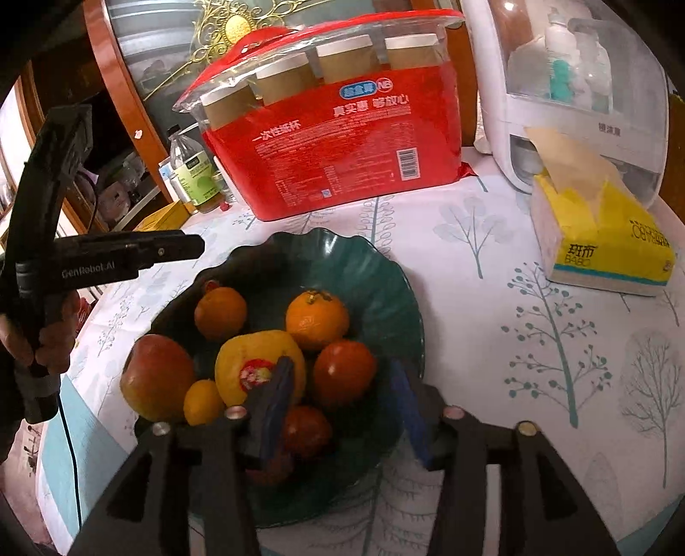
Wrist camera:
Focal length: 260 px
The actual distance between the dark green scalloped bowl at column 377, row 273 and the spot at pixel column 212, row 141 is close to 23.6 cm.
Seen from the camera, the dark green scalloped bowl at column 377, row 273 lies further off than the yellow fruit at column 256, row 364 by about 6.6 cm.
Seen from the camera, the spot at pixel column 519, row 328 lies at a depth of 14.5 cm.
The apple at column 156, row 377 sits 13.6 cm from the camera.
